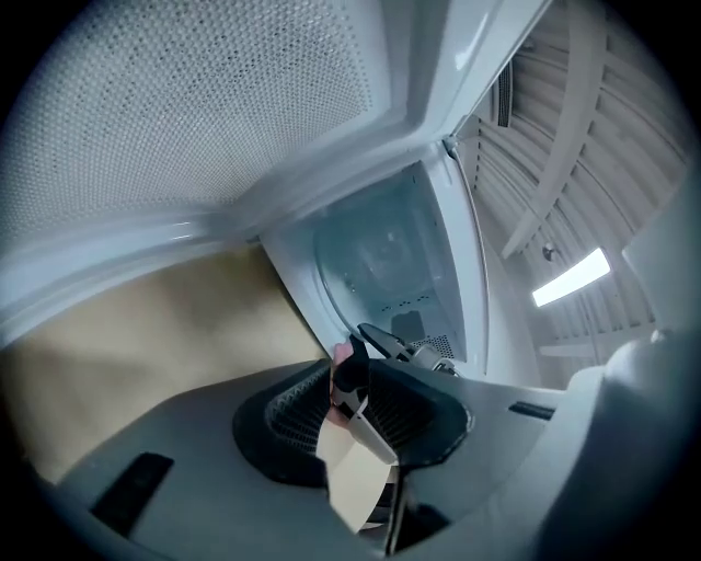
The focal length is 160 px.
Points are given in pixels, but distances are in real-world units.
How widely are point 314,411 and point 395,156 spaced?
0.198 m

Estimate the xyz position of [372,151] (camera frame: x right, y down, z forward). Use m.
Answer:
(0.016, -0.094, 0.102)

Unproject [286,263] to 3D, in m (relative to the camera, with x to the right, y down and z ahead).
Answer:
(-0.083, -0.023, 0.206)

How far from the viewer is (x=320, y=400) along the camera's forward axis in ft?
0.294

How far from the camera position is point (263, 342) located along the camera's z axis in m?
0.180

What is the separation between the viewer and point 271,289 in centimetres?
21.7

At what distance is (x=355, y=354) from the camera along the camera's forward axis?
202 mm

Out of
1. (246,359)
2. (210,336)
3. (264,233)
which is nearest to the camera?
(210,336)

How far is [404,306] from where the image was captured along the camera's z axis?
43.8 centimetres

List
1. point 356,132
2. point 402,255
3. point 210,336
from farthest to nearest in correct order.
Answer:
point 402,255 > point 210,336 > point 356,132

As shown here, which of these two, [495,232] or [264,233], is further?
[495,232]

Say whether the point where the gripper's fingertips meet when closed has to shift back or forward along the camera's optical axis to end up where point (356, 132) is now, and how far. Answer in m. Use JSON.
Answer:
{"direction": "back", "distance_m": 0.034}

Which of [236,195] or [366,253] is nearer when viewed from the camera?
[236,195]

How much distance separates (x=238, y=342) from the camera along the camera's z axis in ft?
0.496

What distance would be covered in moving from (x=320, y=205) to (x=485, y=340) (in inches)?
11.03

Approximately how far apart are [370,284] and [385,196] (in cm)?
24.4

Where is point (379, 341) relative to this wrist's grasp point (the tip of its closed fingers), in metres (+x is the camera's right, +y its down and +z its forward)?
(0.032, 0.031, 0.112)

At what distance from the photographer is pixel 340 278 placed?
33.7cm

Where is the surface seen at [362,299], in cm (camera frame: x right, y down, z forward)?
(2.7, 4.6, 40.7)

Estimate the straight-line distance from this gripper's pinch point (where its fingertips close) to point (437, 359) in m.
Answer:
0.101

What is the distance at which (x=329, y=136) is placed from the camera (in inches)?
2.92

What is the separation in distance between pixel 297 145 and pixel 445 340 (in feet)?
1.119

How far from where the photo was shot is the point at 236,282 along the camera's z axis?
0.170 m

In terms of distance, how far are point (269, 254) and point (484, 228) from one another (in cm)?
369.5

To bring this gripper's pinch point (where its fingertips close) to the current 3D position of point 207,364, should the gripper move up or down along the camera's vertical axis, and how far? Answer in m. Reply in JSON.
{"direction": "down", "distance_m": 0.023}

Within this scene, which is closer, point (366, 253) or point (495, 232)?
point (366, 253)
